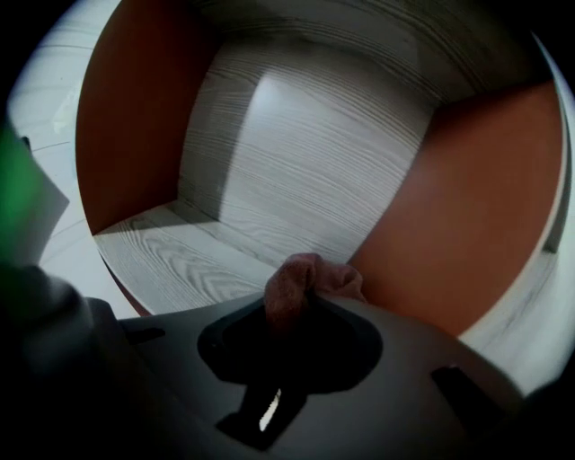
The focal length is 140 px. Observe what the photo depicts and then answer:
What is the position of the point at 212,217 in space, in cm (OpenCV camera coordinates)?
(-11.2, -1.3, 17.9)

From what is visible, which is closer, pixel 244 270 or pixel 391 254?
pixel 391 254

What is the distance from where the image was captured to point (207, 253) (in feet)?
0.416

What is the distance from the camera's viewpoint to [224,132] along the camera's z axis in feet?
0.426

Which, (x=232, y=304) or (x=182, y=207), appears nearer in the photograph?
(x=232, y=304)

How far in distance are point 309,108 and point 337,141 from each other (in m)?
0.044

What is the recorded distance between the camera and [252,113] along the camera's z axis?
0.118m

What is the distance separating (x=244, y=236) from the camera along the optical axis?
0.580ft

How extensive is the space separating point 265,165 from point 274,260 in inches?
4.35

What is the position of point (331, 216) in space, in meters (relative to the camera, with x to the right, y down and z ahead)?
(0.047, -0.011, 0.151)

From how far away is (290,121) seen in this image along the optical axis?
0.117m

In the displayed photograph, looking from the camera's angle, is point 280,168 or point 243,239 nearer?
point 280,168

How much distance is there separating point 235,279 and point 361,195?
0.154m

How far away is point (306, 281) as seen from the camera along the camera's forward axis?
0.283ft

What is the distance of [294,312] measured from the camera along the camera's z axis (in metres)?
0.070

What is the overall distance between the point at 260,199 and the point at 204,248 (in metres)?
0.085

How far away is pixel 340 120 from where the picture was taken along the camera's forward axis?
109mm
